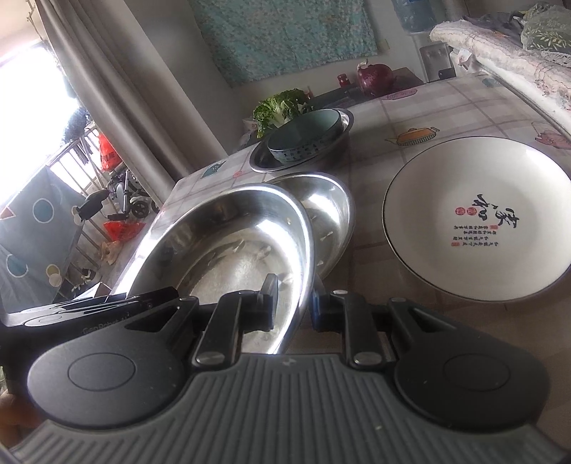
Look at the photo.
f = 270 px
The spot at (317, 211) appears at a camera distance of 28 cm.
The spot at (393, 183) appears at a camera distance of 23 cm.
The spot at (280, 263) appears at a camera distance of 17 cm.
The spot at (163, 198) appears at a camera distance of 164 cm.
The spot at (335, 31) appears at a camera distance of 159 cm.
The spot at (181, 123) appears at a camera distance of 167 cm.
